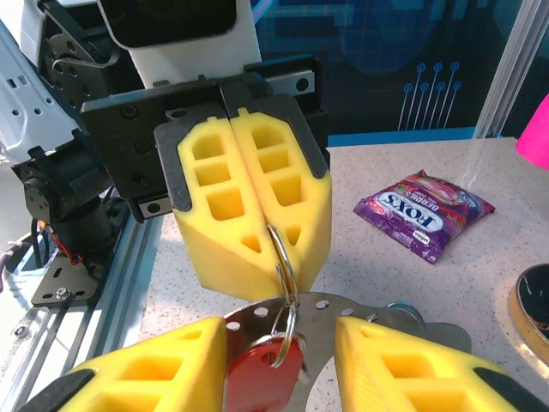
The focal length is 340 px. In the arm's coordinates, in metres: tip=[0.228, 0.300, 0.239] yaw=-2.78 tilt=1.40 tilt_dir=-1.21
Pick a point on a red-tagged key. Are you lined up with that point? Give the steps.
Red-tagged key: pixel (262, 378)
Where the gripper would land if lowered straight down: (280, 338)
Error right in the picture ≈ -0.006 m
Error up in the picture ≈ -0.003 m
Picture right, in the arm's axes = (cos(yaw), sin(yaw)) = (cos(-2.78), sin(-2.78)) = (-0.935, -0.354)
Picture up, in the arm's axes = (-sin(yaw), cos(yaw)) = (0.354, -0.935)
Move = error right × picture right + error up × picture up = -0.006 × (-0.935, -0.354) + (-0.003) × (0.354, -0.935) = (0.005, 0.005) m
Goal = tip + move = (0.228, 0.300) + (0.005, 0.005) = (0.233, 0.305) m
Length of the move = √(0.005² + 0.005²) = 0.007 m
Lined up (within 0.02 m)? 0.007 < 0.02, so yes
